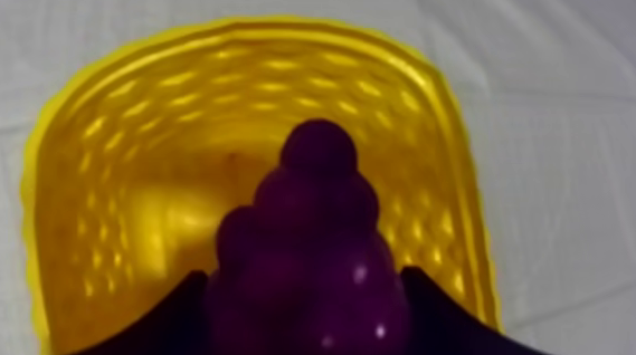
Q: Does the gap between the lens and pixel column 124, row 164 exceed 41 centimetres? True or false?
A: False.
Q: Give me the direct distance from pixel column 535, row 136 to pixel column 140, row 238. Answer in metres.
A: 0.29
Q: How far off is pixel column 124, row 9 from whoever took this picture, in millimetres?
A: 266
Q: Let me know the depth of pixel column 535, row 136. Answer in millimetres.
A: 306
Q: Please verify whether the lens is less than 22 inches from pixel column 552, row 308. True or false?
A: True.
